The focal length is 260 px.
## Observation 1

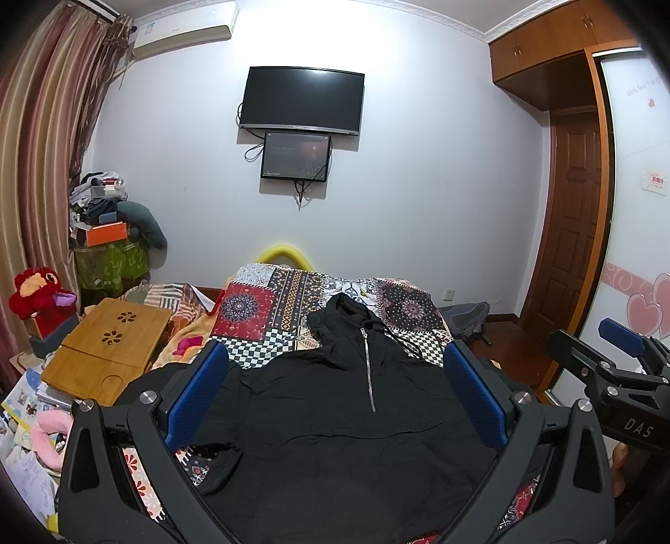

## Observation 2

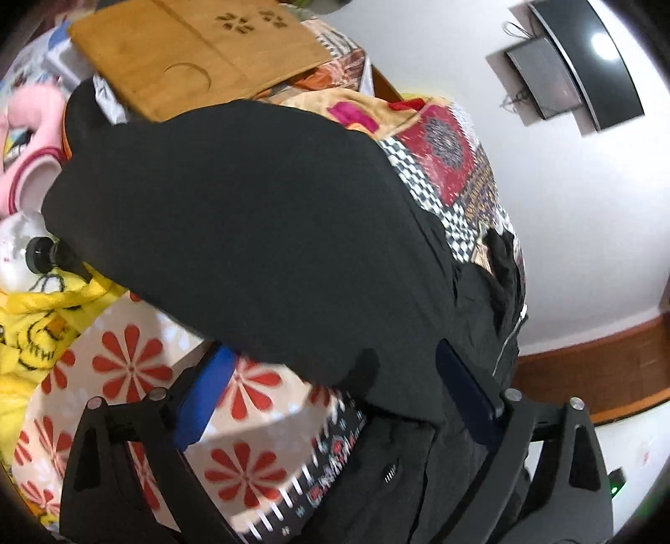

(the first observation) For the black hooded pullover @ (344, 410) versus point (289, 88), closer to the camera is the black hooded pullover @ (344, 410).
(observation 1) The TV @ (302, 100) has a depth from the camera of 4.2 ft.
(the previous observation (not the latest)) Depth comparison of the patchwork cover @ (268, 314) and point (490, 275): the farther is point (490, 275).
